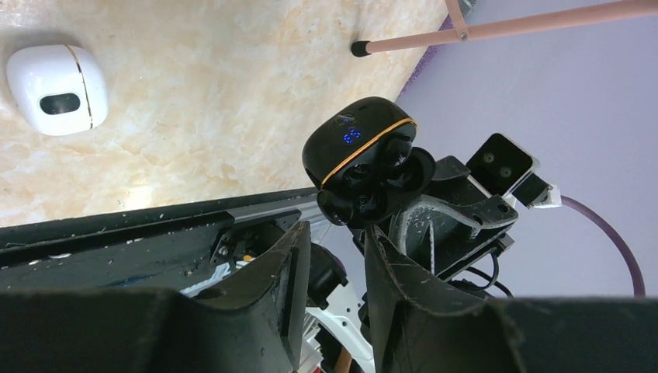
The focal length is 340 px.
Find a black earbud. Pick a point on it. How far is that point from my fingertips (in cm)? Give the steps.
Where the fingertips would meet: pixel (334, 230), depth ≈ 14.9 cm
Black earbud: pixel (337, 209), depth ≈ 14.8 cm
Forward = object depth − fingertip depth = 14.8 − 14.9 = -0.1 cm
Right of the fingertips ≈ 0.1 cm
Down from the fingertips ≈ -0.9 cm
Total distance = √(forward² + right² + down²) = √((-0.1)² + 0.1² + (-0.9)²) = 0.9 cm
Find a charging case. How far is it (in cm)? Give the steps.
Position in the image: (56, 79)
Opposite edges: (50, 45), (66, 134)
Apparent size = √((66 − 50)² + (134 − 45)²) = 90 px
Actual size ≈ 5.1 cm
Depth = focal length × actual size / apparent size = 340 × 5.1 / 90 = 19.3 cm
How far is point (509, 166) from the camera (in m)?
0.26
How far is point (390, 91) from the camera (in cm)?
64.0
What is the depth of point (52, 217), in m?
0.26
